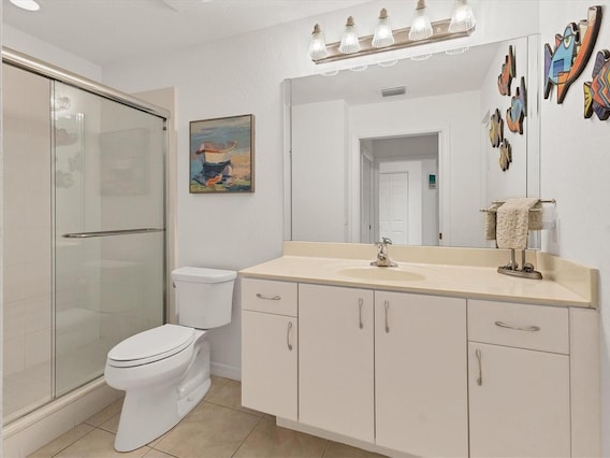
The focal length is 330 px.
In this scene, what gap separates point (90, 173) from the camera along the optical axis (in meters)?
1.98

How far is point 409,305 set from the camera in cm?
131

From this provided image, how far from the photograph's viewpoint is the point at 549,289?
124cm

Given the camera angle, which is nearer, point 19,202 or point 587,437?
point 587,437

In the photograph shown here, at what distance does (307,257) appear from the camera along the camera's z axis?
79.2 inches

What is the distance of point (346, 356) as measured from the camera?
55.5 inches

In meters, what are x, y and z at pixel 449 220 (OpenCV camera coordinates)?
(0.77, -0.04, 1.77)

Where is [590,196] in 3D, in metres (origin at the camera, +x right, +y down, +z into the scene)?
(0.95, -0.11, 1.11)

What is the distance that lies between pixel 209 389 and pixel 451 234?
68.9 inches

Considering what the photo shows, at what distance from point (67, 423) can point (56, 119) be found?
1612mm

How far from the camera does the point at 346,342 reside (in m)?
1.41

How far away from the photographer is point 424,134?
1.79 m

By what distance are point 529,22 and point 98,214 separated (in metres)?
2.55

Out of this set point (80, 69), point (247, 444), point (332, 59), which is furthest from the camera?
point (80, 69)

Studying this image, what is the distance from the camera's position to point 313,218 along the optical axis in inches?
80.1

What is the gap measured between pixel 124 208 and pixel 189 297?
2.46 ft

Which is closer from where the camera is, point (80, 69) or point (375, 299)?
point (375, 299)

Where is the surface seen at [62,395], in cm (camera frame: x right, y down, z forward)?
(-130, 89, 175)

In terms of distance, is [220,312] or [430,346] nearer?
[430,346]

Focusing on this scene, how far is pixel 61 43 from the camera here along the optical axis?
229cm

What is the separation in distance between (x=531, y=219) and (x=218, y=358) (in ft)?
6.67

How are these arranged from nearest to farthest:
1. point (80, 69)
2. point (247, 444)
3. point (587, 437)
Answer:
point (587, 437)
point (247, 444)
point (80, 69)

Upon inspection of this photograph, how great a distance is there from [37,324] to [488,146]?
8.63 ft
